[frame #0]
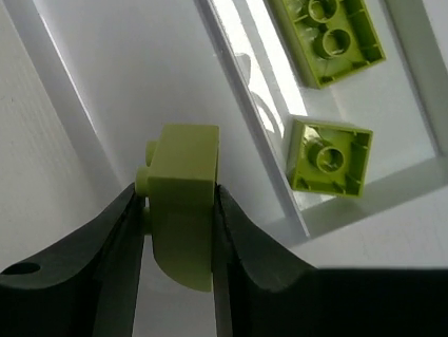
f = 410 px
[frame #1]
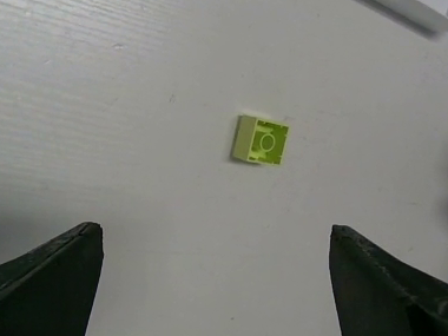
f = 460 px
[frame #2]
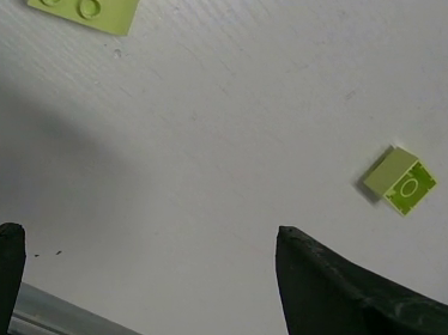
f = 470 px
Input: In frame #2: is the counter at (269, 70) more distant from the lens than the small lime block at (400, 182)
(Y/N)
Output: N
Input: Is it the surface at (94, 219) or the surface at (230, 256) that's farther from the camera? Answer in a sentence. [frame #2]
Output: Of the surface at (94, 219) and the surface at (230, 256), the more remote from the camera is the surface at (230, 256).
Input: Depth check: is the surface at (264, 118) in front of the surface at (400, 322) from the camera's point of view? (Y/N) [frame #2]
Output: N
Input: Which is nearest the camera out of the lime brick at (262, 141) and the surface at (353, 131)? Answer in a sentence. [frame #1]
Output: Of the lime brick at (262, 141) and the surface at (353, 131), the one in front from the camera's view is the lime brick at (262, 141).
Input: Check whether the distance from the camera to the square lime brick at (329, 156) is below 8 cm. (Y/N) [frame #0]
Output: N
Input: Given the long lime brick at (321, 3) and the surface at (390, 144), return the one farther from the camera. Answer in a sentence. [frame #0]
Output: Comparing the surface at (390, 144) and the long lime brick at (321, 3), the more distant object is the surface at (390, 144).
